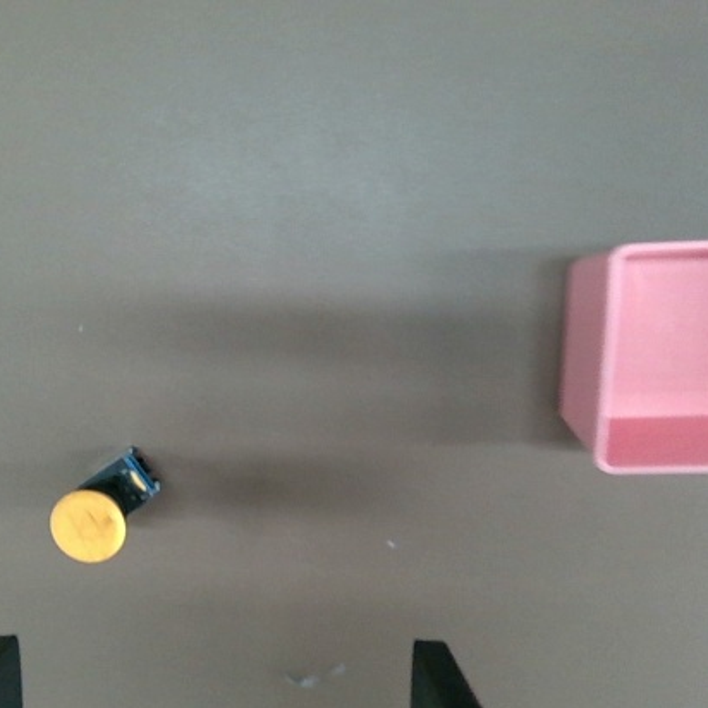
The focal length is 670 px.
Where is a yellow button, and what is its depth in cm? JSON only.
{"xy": [85, 523], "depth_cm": 33.8}
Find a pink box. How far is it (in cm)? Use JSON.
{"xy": [688, 335], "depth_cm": 37.2}
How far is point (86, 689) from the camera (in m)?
0.453
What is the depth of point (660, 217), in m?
0.360
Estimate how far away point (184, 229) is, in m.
0.375
